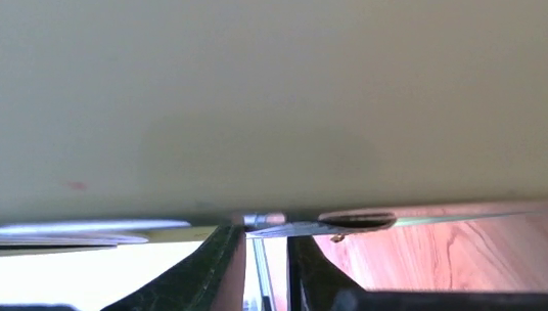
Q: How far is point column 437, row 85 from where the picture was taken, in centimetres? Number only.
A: 7.0
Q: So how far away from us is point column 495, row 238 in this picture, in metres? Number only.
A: 0.134
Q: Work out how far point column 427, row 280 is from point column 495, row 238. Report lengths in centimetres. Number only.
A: 5.0
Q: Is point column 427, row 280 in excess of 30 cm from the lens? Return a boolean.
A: false
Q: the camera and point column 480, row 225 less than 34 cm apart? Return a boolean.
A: true
